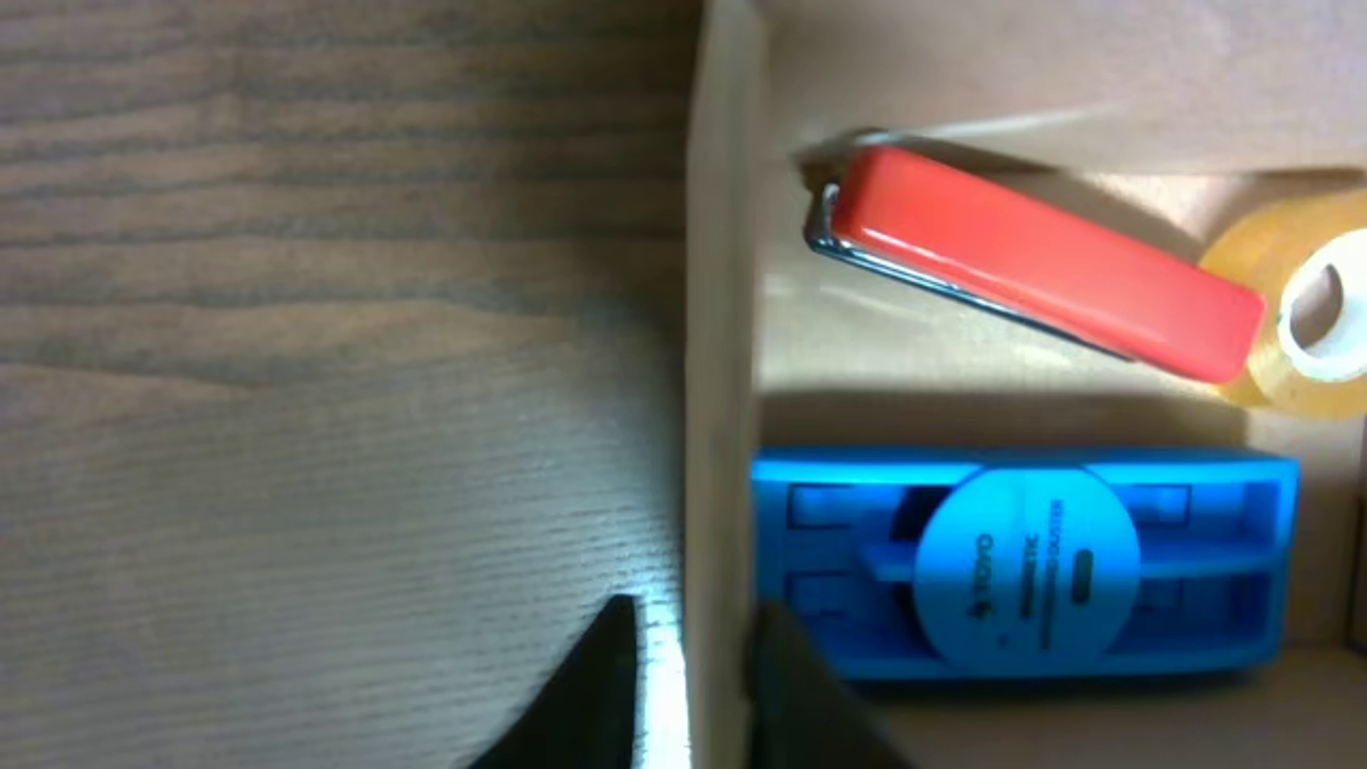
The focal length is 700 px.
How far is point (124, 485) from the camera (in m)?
0.171
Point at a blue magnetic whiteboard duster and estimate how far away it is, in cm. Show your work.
Pixel: (985, 565)
Opposite edges: (1024, 677), (1025, 454)
Size in pixels = √((1025 - 1024)² + (677 - 454)²) = 223 px
Physical size ≈ 4.9 cm
Depth = focal length × physical size / size in pixels = 700 × 4.9 / 223 = 15.4 cm
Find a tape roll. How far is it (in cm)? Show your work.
Pixel: (1297, 242)
Opposite edges: (1283, 203), (1283, 409)
Size in pixels = 409 - 203 = 206 px
Physical size ≈ 4.9 cm
Depth = focal length × physical size / size in pixels = 700 × 4.9 / 206 = 16.7 cm
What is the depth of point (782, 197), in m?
0.170
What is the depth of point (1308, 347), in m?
0.160
